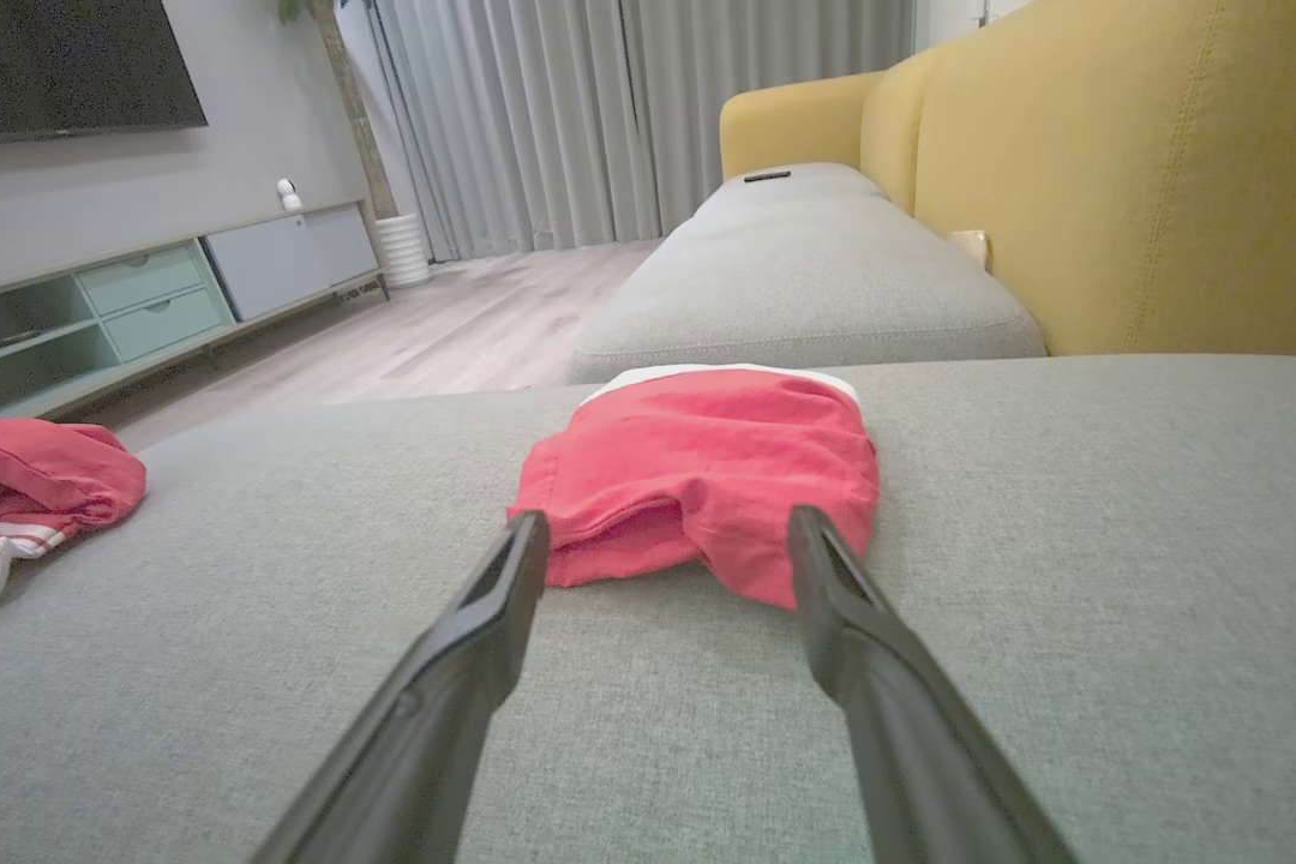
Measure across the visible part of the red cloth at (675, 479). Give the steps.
Physical size ≈ 15.9 cm
Endpoints: (525, 465), (876, 499)
Size in the image = √((876 − 525)² + (499 − 465)²) = 353 px
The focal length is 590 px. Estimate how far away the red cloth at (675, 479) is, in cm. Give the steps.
Distance = focal length × physical size / size in the image = 590 × 15.9 / 353 = 26.6 cm
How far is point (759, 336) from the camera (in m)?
0.670
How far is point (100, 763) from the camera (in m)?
0.224
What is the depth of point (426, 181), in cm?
389.2
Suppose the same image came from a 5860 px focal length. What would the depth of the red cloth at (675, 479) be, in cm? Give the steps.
Distance = focal length × physical size / size in the image = 5860 × 15.9 / 353 = 263.9 cm
